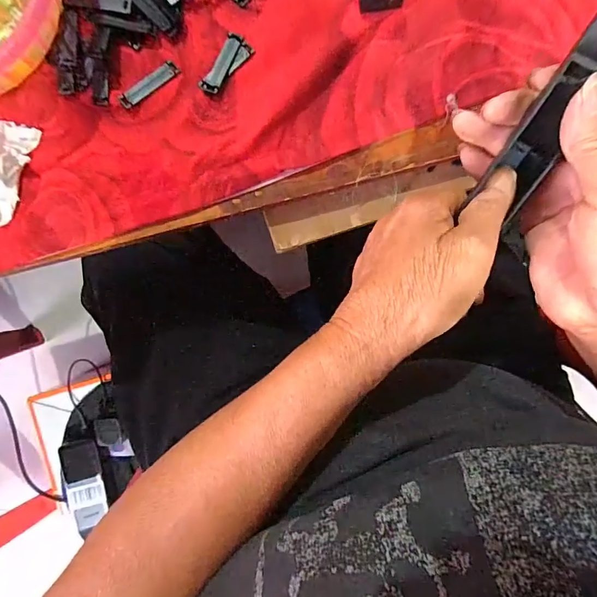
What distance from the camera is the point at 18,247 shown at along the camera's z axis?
0.924 feet

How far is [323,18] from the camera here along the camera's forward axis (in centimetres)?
29.2

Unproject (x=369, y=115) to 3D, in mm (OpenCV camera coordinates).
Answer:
(51, -131, 296)

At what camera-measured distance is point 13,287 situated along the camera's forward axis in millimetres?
737

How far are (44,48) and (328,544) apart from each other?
1.107 feet

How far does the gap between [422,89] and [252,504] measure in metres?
0.292

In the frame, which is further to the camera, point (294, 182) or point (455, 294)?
point (294, 182)

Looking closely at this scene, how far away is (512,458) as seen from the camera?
0.196 metres

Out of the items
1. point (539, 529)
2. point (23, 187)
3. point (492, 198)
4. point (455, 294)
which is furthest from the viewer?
point (23, 187)

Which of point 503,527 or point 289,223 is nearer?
point 503,527

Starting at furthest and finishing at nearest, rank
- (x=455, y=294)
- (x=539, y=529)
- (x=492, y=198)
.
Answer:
1. (x=492, y=198)
2. (x=455, y=294)
3. (x=539, y=529)

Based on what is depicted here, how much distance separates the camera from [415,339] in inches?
7.87

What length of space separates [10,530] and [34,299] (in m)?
0.376

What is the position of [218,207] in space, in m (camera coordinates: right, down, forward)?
(-0.058, -0.065, 0.295)

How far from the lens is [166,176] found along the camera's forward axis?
0.942ft

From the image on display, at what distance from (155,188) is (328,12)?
17.6cm

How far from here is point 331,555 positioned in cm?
17.1

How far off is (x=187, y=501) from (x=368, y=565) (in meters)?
0.090

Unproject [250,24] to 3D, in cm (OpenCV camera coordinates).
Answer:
(-3.4, -19.4, 29.0)

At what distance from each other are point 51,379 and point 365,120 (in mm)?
770

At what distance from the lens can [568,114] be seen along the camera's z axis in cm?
19.1

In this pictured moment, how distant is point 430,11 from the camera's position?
294 mm
